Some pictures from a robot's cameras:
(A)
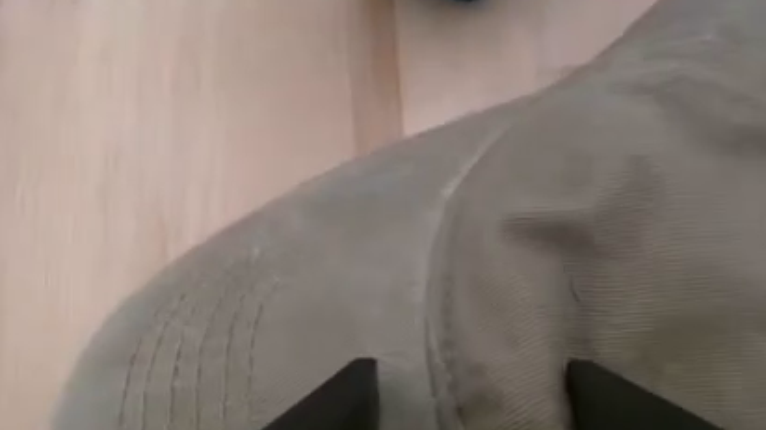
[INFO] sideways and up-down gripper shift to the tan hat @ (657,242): 3.6 cm to the right; 2.3 cm up
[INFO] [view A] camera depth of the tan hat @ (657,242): 11.8 cm
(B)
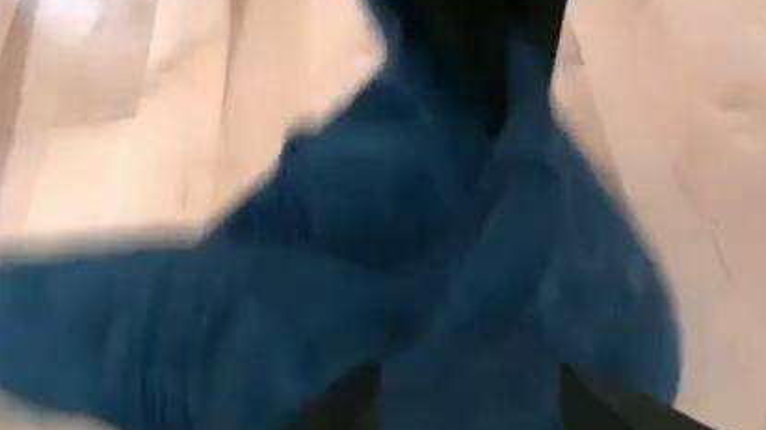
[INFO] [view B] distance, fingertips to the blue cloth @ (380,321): 9.5 cm
